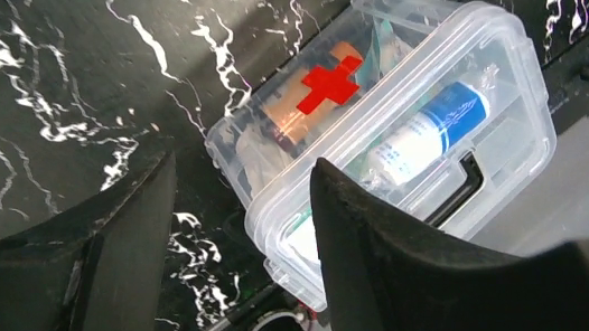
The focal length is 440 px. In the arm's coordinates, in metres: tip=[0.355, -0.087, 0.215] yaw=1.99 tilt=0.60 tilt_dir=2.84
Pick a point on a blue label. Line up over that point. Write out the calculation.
Blue label: at (457, 110)
Going straight down, the gripper lands at: (132, 27)
Offset right in the image ≈ 0.179 m
Offset up in the image ≈ -0.041 m
Image right, in the arm's axes = (cos(yaw), sin(yaw)) = (cos(1.99), sin(1.99)) = (-0.407, 0.913)
Image up, in the arm's axes = (-sin(yaw), cos(yaw)) = (-0.913, -0.407)
Move = offset right × image right + offset up × image up = 0.179 × (-0.407, 0.913) + (-0.041) × (-0.913, -0.407) = (-0.035, 0.180) m
New position = tip + move = (0.355, -0.087) + (-0.035, 0.180) = (0.320, 0.093) m
Length of the move = √((-0.035)² + 0.180²) = 0.183 m
Lined up already (within 0.02 m)? 0.183 ≥ 0.02, so no
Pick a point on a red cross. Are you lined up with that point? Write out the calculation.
Red cross: at (333, 85)
Going straight down, the gripper lands at: (132, 27)
Offset right in the image ≈ 0.126 m
Offset up in the image ≈ -0.040 m
Image right, in the arm's axes = (cos(yaw), sin(yaw)) = (cos(1.99), sin(1.99)) = (-0.407, 0.913)
Image up, in the arm's axes = (-sin(yaw), cos(yaw)) = (-0.913, -0.407)
Move = offset right × image right + offset up × image up = 0.126 × (-0.407, 0.913) + (-0.040) × (-0.913, -0.407) = (-0.015, 0.131) m
New position = tip + move = (0.355, -0.087) + (-0.015, 0.131) = (0.340, 0.044) m
Length of the move = √((-0.015)² + 0.131²) = 0.132 m
Lined up (within 0.02 m)? 0.132 ≥ 0.02, so no
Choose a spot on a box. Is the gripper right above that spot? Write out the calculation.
Box: at (417, 93)
Going straight down, the gripper lands at: (132, 27)
Offset right in the image ≈ 0.141 m
Offset up in the image ≈ -0.023 m
Image right, in the arm's axes = (cos(yaw), sin(yaw)) = (cos(1.99), sin(1.99)) = (-0.407, 0.913)
Image up, in the arm's axes = (-sin(yaw), cos(yaw)) = (-0.913, -0.407)
Move = offset right × image right + offset up × image up = 0.141 × (-0.407, 0.913) + (-0.023) × (-0.913, -0.407) = (-0.036, 0.138) m
New position = tip + move = (0.355, -0.087) + (-0.036, 0.138) = (0.319, 0.051) m
Length of the move = √((-0.036)² + 0.138²) = 0.143 m
Lined up (within 0.02 m)? 0.143 ≥ 0.02, so no
